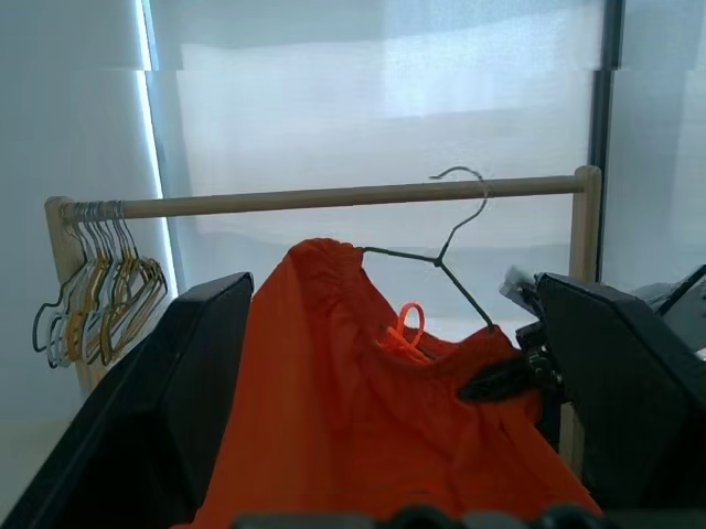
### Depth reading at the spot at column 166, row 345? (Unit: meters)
0.069 metres

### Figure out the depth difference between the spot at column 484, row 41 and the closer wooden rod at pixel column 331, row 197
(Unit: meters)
0.238 metres

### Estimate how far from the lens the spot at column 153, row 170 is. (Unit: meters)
0.978 metres

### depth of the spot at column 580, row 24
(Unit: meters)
0.844 metres

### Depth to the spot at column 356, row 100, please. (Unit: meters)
0.918 metres

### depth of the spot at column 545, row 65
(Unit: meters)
0.868 metres

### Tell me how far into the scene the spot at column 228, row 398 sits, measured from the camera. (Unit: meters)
0.087 metres

